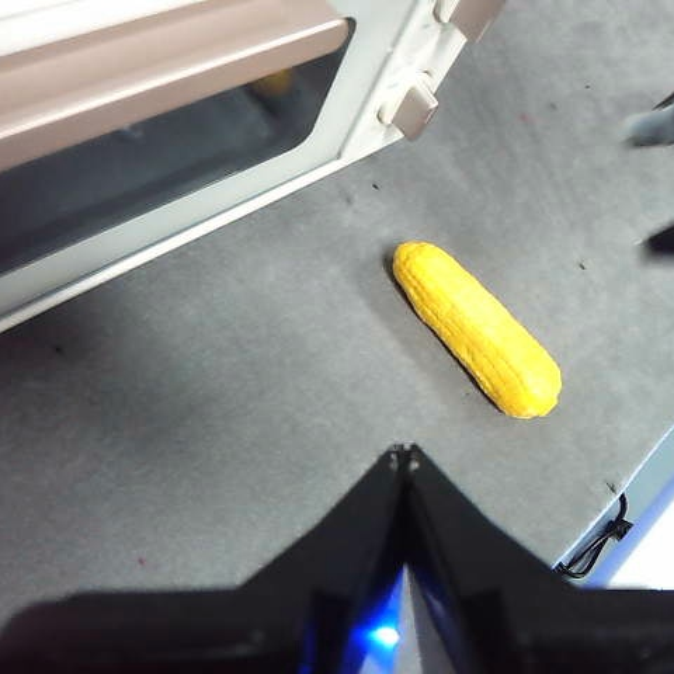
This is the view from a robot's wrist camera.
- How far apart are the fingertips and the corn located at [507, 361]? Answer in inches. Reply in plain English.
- 10.1 inches in a straight line.
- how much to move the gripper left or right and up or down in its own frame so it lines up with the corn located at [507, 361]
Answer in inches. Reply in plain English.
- Move 2.3 inches to the right and 2.8 inches down.
